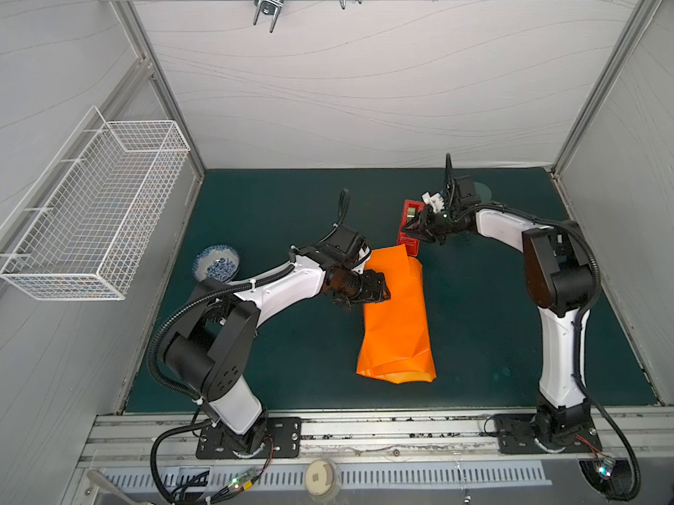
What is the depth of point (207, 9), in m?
0.901
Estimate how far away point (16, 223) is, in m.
0.604
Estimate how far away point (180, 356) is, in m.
0.469
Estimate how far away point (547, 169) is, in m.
1.287
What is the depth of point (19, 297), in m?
0.577
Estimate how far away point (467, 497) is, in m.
0.691
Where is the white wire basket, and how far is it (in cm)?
(77, 232), 69.0 cm
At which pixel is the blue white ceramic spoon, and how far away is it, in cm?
(214, 261), 99.5 cm
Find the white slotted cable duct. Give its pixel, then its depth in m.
(159, 480), 0.683 m
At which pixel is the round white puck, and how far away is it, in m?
(319, 474), 0.621 m
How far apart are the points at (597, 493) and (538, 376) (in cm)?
21.1
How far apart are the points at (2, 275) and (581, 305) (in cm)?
87.7
